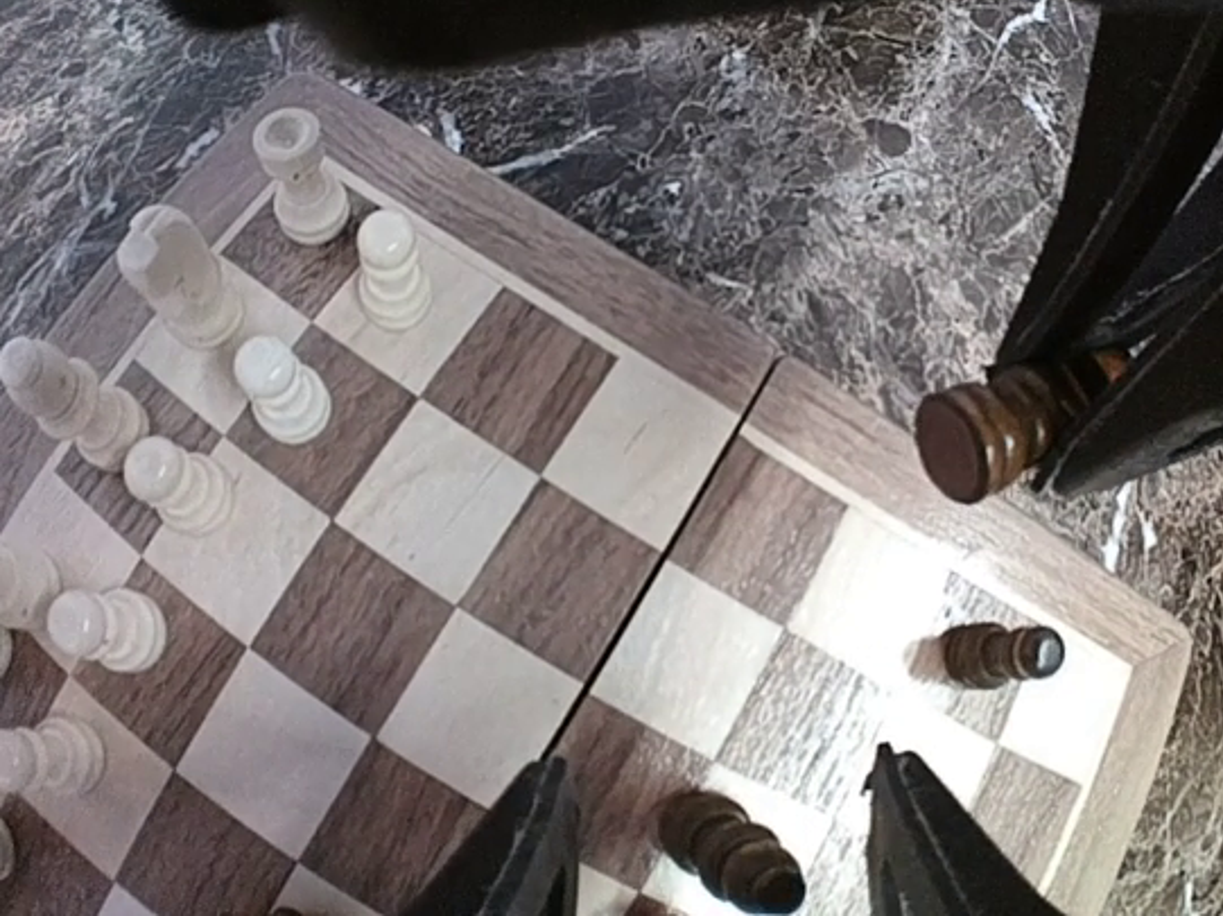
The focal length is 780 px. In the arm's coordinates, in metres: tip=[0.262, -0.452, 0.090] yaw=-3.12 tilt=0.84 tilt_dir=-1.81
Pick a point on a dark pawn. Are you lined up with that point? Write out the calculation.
Dark pawn: at (986, 654)
Where the gripper would land if lowered vertically: (651, 752)
Gap right in the image ≈ 0.069 m
Gap up in the image ≈ 0.016 m
Image right, in the arm's axes = (cos(yaw), sin(yaw)) = (cos(-3.12), sin(-3.12)) = (-1.000, -0.022)
Image up, in the arm's axes = (-sin(yaw), cos(yaw)) = (0.022, -1.000)
Move = gap right · image right + gap up · image up = 0.069 · (-1.000, -0.022) + 0.016 · (0.022, -1.000) = (-0.069, -0.018) m
Target = tip + move = (0.262, -0.452) + (-0.069, -0.018) = (0.193, -0.470) m
Length of the move = √((-0.069)² + (-0.018)²) = 0.071 m
Lined up (within 0.02 m)? 0.071 ≥ 0.02, so no
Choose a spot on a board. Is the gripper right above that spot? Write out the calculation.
Board: at (579, 525)
Where the gripper would land if lowered vertically: (651, 752)
Gap right in the image ≈ -0.014 m
Gap up in the image ≈ 0.044 m
Image right, in the arm's axes = (cos(yaw), sin(yaw)) = (cos(-3.12), sin(-3.12)) = (-1.000, -0.022)
Image up, in the arm's axes = (-sin(yaw), cos(yaw)) = (0.022, -1.000)
Move = gap right · image right + gap up · image up = -0.014 · (-1.000, -0.022) + 0.044 · (0.022, -1.000) = (0.015, -0.044) m
Target = tip + move = (0.262, -0.452) + (0.015, -0.044) = (0.277, -0.496) m
Length of the move = √(0.015² + (-0.044)²) = 0.046 m
Lined up (within 0.02 m)? 0.046 ≥ 0.02, so no
